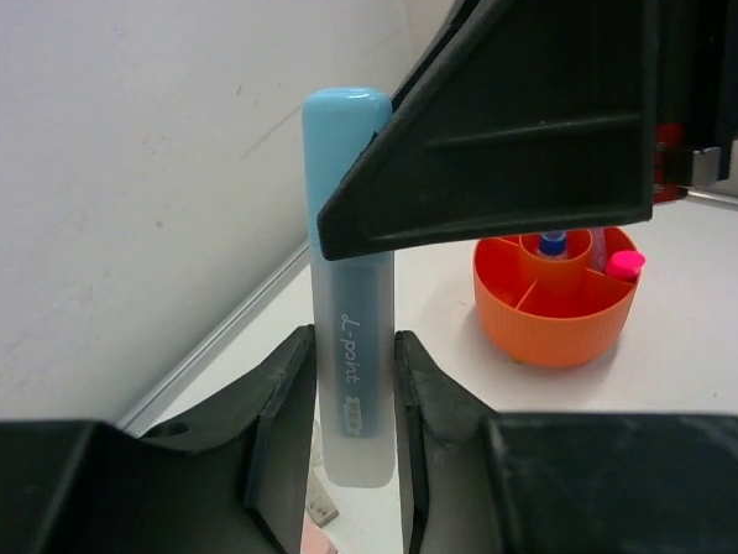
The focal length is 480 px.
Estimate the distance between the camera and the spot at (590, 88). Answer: The spot at (590, 88) sits about 4.1 inches away.
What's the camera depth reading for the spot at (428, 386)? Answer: Looks like 3.8 inches.
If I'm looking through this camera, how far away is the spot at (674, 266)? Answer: I'd estimate 20.9 inches.
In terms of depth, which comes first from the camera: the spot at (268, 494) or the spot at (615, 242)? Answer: The spot at (268, 494) is nearer the lens.
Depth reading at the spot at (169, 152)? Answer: I'd say 20.7 inches.
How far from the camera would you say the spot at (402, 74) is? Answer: Somewhere near 31.4 inches.
